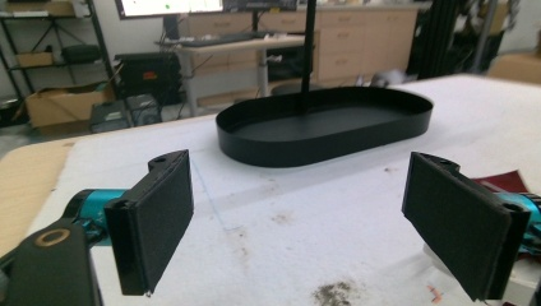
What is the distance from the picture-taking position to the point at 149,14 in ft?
4.847

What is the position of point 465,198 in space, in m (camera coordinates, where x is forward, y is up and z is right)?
(0.073, -0.012, 0.051)

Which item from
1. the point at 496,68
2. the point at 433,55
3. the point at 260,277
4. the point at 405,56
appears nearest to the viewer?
the point at 260,277

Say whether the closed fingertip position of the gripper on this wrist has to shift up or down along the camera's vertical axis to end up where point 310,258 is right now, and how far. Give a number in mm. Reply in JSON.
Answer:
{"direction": "down", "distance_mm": 62}

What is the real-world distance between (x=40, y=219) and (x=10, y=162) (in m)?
0.182

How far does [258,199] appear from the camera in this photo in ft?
0.796

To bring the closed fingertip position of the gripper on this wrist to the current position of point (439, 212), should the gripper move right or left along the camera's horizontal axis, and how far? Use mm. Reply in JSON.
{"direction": "right", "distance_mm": 41}

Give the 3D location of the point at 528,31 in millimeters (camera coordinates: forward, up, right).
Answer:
(3841, 1698, 3592)

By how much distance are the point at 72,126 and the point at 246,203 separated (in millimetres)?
2426

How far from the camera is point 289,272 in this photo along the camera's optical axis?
0.173 meters

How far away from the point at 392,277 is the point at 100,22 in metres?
3.196

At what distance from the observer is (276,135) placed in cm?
36.5

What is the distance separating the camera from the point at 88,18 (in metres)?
2.519

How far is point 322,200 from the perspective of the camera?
238 millimetres

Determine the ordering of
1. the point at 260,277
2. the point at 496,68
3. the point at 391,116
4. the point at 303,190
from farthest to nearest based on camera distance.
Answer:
the point at 496,68, the point at 391,116, the point at 303,190, the point at 260,277

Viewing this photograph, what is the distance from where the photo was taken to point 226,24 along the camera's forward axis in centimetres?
244.5

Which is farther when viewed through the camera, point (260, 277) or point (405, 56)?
point (405, 56)

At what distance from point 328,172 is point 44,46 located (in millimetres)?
3246

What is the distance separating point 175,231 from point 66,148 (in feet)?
1.205

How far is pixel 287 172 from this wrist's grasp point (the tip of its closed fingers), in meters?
0.168

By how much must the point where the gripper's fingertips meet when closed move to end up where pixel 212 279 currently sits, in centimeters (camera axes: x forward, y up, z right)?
(5.6, -7.0, -4.5)

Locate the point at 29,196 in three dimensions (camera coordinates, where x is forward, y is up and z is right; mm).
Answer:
(267, -43, -234)

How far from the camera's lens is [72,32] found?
8.370ft

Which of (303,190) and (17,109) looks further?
(17,109)

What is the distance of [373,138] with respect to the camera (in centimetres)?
31.4

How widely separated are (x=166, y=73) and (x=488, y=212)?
114.31 inches

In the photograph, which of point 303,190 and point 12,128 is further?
point 12,128
